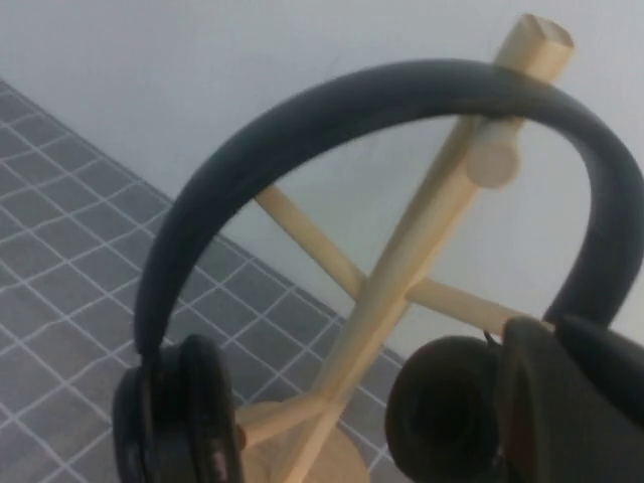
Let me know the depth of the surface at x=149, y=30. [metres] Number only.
0.556
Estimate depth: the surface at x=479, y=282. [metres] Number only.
0.487
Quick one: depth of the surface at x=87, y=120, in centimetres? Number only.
65.7
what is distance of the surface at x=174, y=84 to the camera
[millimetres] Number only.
567
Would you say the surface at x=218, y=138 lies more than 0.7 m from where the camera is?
no
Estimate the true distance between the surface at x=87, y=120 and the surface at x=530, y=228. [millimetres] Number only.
469
